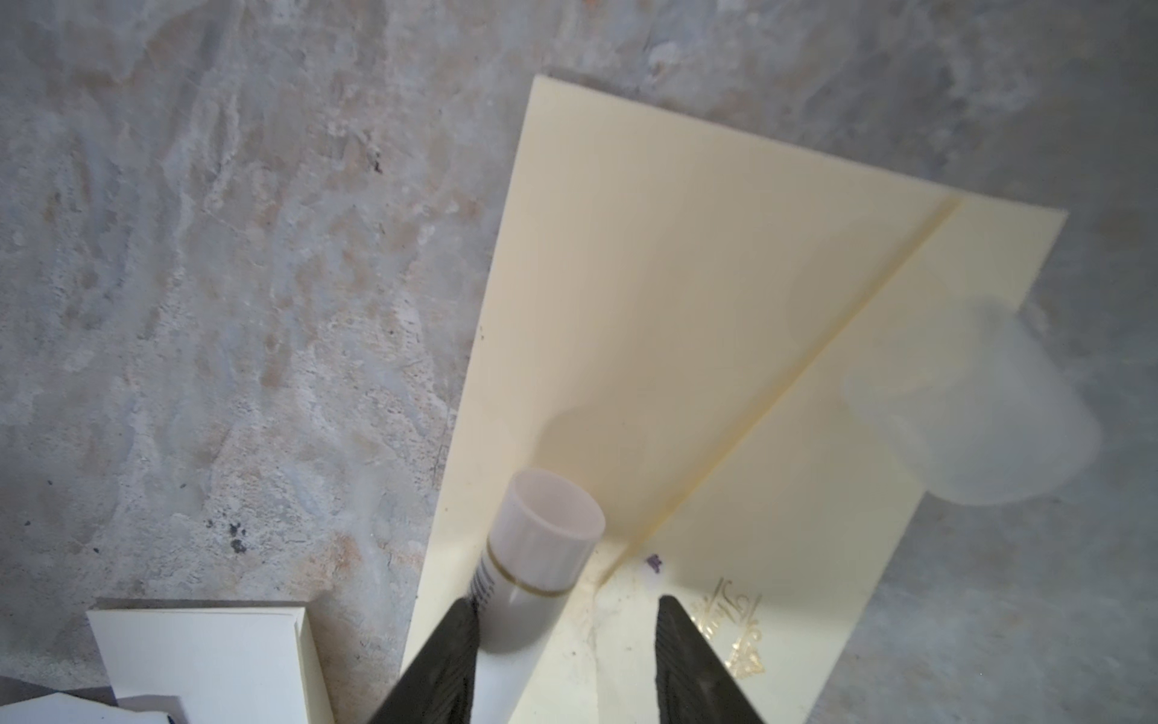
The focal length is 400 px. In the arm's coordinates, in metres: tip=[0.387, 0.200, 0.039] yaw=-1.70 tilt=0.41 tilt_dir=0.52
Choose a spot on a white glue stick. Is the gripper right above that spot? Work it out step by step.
White glue stick: pixel (528, 584)
Where the gripper would land: (553, 622)
Gap right in the image ≈ -0.004 m
Gap up in the image ≈ 0.011 m
Image right, in the arm's axes = (cos(yaw), sin(yaw)) = (cos(-1.70), sin(-1.70)) = (-0.129, -0.992)
Image up, in the arm's axes = (-sin(yaw), cos(yaw)) = (0.992, -0.129)
Move = gap right × image right + gap up × image up = -0.004 × (-0.129, -0.992) + 0.011 × (0.992, -0.129) = (0.011, 0.003) m
Target = tip + move = (0.387, 0.200) + (0.011, 0.003) = (0.398, 0.203) m
Length of the move = √(0.011² + 0.003²) = 0.011 m
Lined up (within 0.02 m)? 0.011 < 0.02, so yes
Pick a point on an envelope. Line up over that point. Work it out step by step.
Envelope: pixel (705, 254)
Where the gripper would land: (553, 622)
Gap right in the image ≈ 0.032 m
Gap up in the image ≈ 0.079 m
Image right, in the arm's axes = (cos(yaw), sin(yaw)) = (cos(-1.70), sin(-1.70)) = (-0.129, -0.992)
Image up, in the arm's axes = (-sin(yaw), cos(yaw)) = (0.992, -0.129)
Move = gap right × image right + gap up × image up = 0.032 × (-0.129, -0.992) + 0.079 × (0.992, -0.129) = (0.074, -0.042) m
Target = tip + move = (0.387, 0.200) + (0.074, -0.042) = (0.461, 0.158) m
Length of the move = √(0.074² + (-0.042)²) = 0.085 m
Lined up to begin with (within 0.02 m)? 0.085 ≥ 0.02, so no
